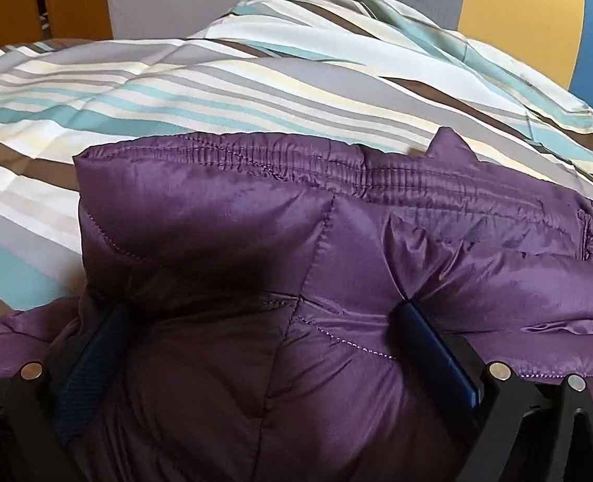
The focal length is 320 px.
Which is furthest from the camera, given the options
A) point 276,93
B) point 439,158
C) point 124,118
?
point 276,93

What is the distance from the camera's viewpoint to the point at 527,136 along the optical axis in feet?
1.003

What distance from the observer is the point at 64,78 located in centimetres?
21.9

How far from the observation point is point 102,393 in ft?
0.245

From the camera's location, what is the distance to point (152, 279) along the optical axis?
9.4 centimetres

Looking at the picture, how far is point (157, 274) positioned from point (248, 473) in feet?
0.213

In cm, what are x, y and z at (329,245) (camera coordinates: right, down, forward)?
(1.0, 0.1, 9.2)

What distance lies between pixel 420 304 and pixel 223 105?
0.174 m

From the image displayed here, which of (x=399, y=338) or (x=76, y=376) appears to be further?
(x=399, y=338)

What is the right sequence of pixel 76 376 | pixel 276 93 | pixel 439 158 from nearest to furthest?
pixel 76 376 < pixel 439 158 < pixel 276 93

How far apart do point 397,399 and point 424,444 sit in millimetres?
18

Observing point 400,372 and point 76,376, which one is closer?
point 76,376

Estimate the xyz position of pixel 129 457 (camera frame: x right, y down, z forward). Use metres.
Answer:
(-0.043, 0.061, 0.065)

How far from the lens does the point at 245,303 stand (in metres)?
0.097

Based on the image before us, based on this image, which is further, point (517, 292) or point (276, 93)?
point (276, 93)

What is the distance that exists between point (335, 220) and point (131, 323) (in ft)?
0.244

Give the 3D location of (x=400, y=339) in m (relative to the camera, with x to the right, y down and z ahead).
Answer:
(0.036, 0.034, 0.103)

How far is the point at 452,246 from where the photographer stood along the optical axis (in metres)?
0.103

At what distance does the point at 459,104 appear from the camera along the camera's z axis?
0.286 meters

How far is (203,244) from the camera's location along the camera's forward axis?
89mm

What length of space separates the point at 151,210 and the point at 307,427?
7.3cm

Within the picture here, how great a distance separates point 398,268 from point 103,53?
343mm

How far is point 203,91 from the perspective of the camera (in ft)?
0.673
